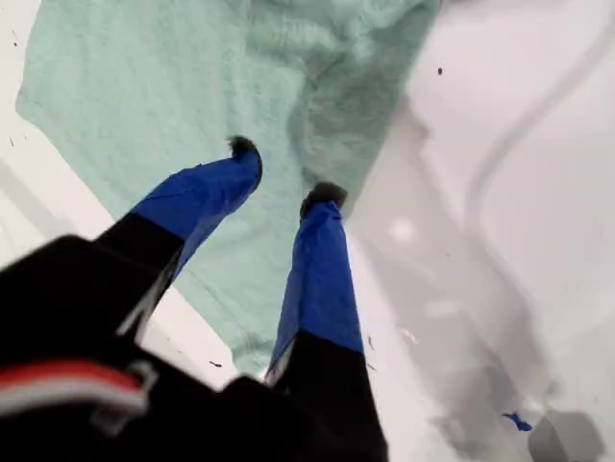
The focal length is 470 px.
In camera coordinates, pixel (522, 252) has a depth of nine inches.
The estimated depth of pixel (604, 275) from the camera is eight inches.
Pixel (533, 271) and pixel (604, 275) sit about one inch from each other.
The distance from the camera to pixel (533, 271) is nine inches.
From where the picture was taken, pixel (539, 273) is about nine inches away.
